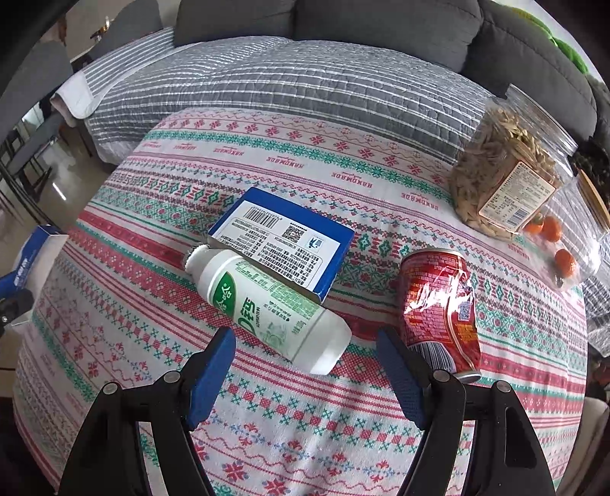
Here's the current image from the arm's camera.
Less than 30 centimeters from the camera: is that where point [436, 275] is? yes
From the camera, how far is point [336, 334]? Around 11.7 centimeters.
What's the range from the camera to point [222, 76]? Looks like 28.6 centimeters.
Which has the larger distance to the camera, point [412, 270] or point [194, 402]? That's point [412, 270].
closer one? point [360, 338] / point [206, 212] The nearer one is point [360, 338].
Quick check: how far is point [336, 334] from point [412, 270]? 5.8 centimeters or so.
